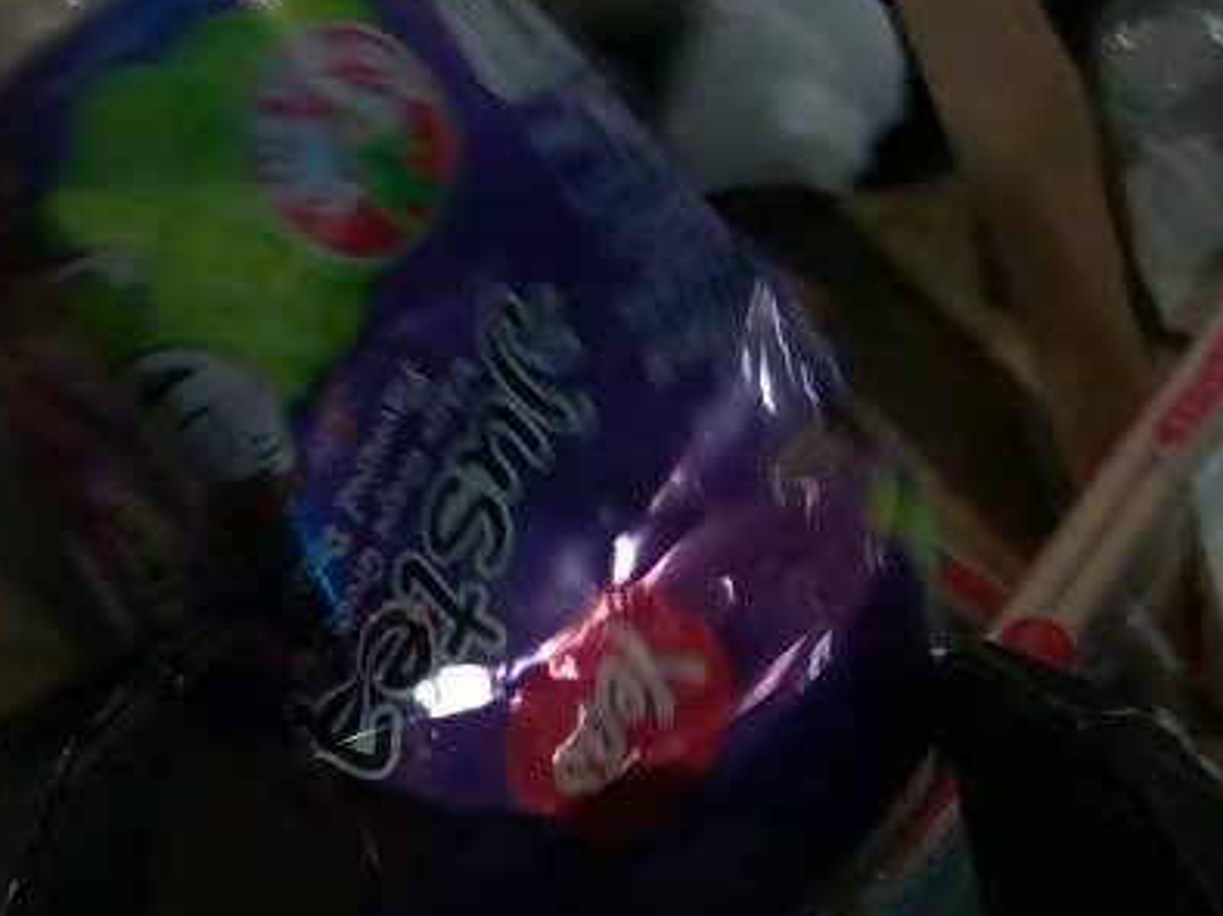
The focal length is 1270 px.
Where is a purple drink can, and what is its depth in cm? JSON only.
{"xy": [377, 346], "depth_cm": 9.2}
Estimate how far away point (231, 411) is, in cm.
8.9
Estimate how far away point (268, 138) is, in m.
0.09
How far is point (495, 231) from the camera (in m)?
0.10
